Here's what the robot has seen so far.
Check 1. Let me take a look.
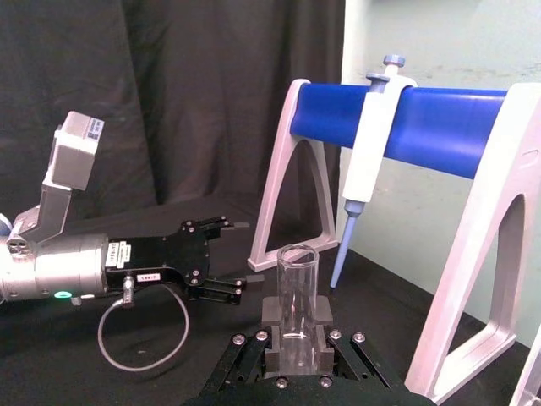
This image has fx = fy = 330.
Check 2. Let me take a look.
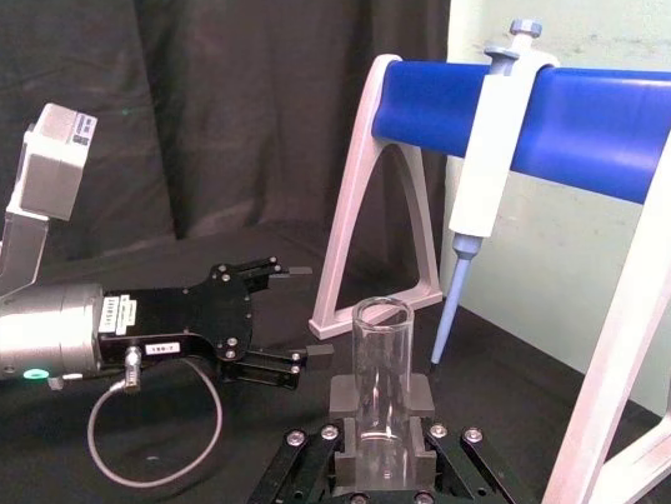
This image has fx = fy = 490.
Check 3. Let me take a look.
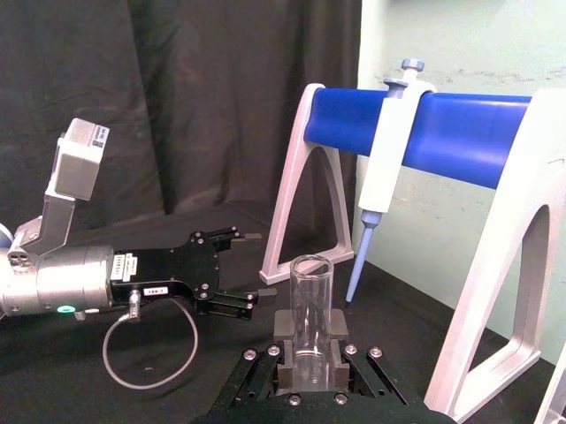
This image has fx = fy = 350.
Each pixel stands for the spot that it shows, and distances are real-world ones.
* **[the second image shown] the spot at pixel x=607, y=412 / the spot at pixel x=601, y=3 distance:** 59.0 centimetres.
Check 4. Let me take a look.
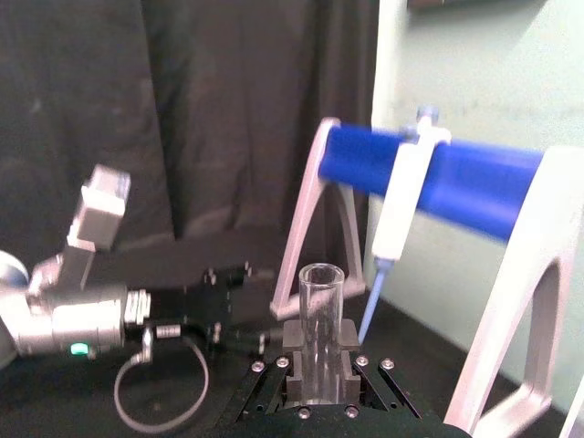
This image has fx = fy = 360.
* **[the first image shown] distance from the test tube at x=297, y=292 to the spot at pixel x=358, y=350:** 3.4 centimetres.
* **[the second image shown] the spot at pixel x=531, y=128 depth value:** 31.4 centimetres.
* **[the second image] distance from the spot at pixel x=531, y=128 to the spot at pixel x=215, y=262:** 48.9 centimetres.
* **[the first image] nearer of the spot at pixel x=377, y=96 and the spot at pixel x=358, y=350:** The spot at pixel x=358, y=350.
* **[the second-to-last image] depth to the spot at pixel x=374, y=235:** 94.4 centimetres.
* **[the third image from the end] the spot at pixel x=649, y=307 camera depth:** 24.5 centimetres.
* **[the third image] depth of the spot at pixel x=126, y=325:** 42.4 centimetres.
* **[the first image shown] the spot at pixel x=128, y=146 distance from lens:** 68.1 centimetres.
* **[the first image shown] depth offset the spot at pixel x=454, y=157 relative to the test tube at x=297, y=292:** 12.8 centimetres.
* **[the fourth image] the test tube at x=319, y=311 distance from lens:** 14.2 centimetres.
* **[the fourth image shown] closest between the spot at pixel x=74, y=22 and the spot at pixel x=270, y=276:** The spot at pixel x=270, y=276.
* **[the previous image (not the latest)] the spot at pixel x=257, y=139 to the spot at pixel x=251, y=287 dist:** 41.0 centimetres.
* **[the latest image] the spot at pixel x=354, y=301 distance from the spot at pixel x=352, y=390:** 44.9 centimetres.
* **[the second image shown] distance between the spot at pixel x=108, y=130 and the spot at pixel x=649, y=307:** 64.4 centimetres.
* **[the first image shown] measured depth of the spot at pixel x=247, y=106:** 78.4 centimetres.
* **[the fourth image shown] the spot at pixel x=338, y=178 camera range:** 44.5 centimetres.
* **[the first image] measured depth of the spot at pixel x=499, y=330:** 36.0 centimetres.
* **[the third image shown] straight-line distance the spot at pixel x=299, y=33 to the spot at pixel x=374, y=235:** 53.5 centimetres.
